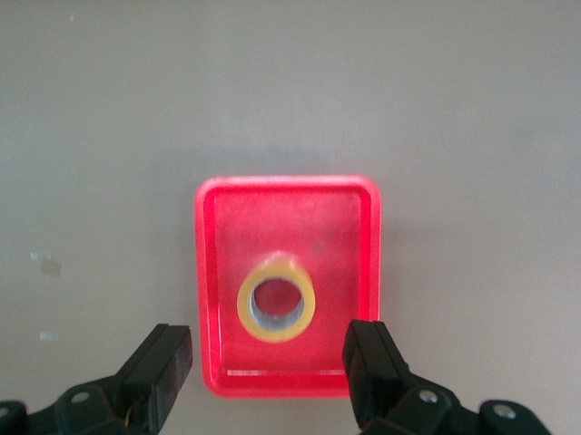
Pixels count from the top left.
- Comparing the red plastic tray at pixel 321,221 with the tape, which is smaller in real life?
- The tape.
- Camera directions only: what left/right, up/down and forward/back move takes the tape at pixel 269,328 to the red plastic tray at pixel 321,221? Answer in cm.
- 7.7 cm right, 15.4 cm up and 2.4 cm forward.
